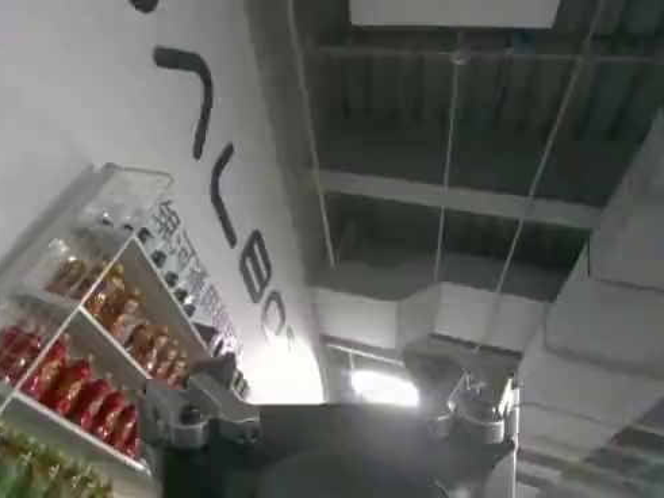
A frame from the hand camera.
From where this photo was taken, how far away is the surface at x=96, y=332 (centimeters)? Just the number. 149
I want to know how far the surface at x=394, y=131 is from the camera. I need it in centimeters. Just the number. 411
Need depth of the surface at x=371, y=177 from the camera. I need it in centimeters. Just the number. 375
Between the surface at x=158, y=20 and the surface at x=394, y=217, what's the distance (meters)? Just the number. 3.31
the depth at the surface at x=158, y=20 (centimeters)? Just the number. 196
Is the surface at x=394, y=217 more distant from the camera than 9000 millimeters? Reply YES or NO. NO
